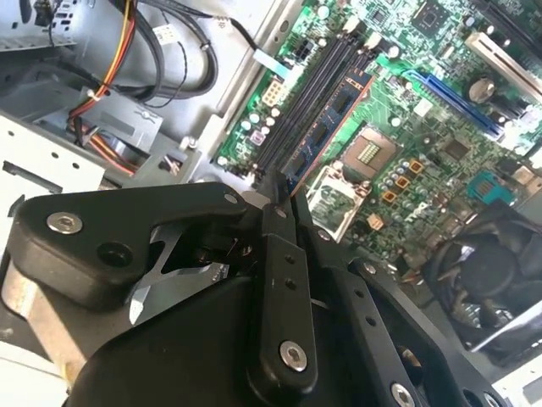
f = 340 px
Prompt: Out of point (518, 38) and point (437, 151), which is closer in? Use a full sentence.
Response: For point (518, 38) versus point (437, 151), closer to the camera is point (518, 38).

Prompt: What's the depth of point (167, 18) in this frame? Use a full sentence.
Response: From the lens, point (167, 18) is about 0.26 m away.

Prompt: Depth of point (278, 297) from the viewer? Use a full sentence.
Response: Point (278, 297) lies at roughly 0.08 m from the camera.

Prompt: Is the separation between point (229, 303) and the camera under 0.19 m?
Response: yep

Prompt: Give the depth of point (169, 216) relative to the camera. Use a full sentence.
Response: From the viewpoint of this photo, point (169, 216) is 0.09 m away.

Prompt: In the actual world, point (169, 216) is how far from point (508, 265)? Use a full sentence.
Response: Taking depth into account, point (169, 216) and point (508, 265) are 0.26 m apart.

